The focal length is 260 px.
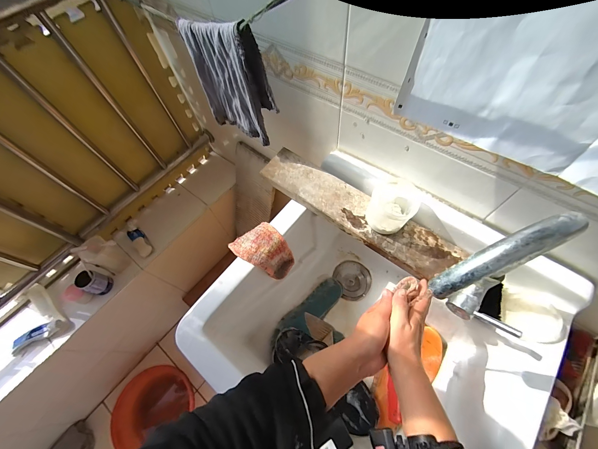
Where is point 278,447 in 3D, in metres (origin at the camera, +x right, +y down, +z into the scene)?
(-0.021, 0.239, 0.276)

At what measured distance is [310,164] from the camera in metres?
0.620

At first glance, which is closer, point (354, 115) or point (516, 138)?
point (516, 138)

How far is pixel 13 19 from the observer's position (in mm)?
503

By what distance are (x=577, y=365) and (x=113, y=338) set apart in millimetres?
1394

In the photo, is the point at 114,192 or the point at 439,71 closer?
the point at 439,71

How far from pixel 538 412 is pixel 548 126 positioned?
1.413ft

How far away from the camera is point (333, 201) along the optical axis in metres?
0.574

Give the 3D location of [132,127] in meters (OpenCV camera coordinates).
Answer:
(-0.542, -0.317, 0.840)

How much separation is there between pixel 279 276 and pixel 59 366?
2.896ft

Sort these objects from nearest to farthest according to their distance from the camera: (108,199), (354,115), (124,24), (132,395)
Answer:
(354,115)
(124,24)
(108,199)
(132,395)

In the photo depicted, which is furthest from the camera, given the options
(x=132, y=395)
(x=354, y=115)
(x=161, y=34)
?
(x=132, y=395)

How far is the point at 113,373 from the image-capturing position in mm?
1142

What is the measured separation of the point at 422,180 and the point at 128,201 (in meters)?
0.961

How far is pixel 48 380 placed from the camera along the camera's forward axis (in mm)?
864

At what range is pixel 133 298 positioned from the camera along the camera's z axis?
986 mm

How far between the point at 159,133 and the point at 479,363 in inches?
44.21

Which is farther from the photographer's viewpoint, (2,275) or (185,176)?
(185,176)

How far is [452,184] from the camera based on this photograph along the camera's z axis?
48.1 cm

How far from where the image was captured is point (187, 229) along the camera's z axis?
101.8 cm

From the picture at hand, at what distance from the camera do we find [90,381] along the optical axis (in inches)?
41.34

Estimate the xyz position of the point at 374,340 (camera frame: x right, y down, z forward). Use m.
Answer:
(0.101, 0.155, 0.344)

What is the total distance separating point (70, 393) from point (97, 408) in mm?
233
